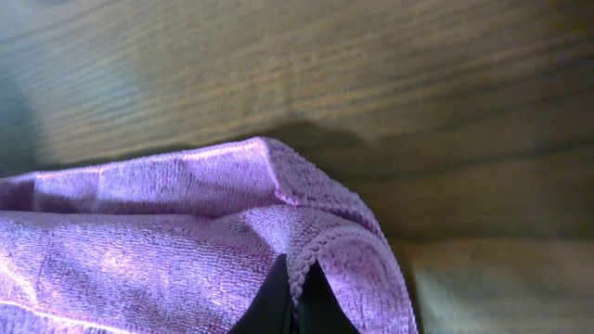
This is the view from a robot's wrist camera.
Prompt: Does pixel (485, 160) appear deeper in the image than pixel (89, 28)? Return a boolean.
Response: False

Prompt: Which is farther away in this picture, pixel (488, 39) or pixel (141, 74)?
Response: pixel (141, 74)

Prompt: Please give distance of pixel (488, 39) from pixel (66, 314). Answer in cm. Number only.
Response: 23.2

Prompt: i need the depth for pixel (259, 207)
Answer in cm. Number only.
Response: 13.4

